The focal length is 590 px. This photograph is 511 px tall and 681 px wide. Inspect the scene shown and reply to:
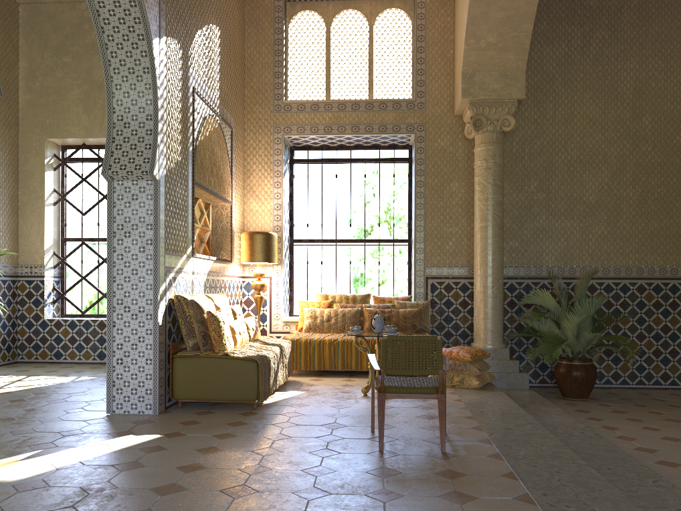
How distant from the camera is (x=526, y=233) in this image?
1246 cm

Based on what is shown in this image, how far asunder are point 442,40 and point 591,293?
618 cm

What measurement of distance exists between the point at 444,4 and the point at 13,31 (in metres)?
9.36

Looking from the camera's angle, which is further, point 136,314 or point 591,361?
point 591,361

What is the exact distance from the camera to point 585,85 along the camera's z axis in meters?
12.6

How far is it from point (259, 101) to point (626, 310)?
8901mm

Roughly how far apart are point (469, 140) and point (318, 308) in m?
4.75

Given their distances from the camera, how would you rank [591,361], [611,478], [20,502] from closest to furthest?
[20,502]
[611,478]
[591,361]

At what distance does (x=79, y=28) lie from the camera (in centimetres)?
1336

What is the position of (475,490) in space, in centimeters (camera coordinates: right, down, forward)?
(114, 197, 486)

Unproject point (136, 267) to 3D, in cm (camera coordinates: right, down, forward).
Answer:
(-270, 16, 784)

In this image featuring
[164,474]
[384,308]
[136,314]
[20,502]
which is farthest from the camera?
[384,308]

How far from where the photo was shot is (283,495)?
15.5 feet

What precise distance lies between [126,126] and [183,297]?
7.98 ft

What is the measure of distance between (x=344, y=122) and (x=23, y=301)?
8.10m

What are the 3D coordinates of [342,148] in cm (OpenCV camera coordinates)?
(5, -246, 1379)

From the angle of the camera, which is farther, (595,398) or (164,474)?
(595,398)

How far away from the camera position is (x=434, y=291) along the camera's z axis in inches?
493

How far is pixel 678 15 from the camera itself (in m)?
12.5

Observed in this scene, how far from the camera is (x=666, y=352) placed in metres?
12.1

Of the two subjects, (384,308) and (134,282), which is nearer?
(134,282)

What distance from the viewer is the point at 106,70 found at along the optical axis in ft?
25.8

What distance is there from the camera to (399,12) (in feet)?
43.2
